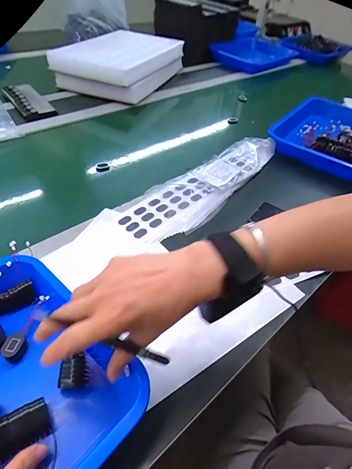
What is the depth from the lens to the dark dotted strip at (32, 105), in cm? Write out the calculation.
Opposite edges: (1, 89), (57, 114)
True span across the view ≈ 16.8 cm
Span in the image = √((57 - 1)² + (114 - 89)²) = 61 px
Focal length ≈ 300 px
Depth = focal length × true span / span in the image = 300 × 16.8 / 61 = 82.6 cm
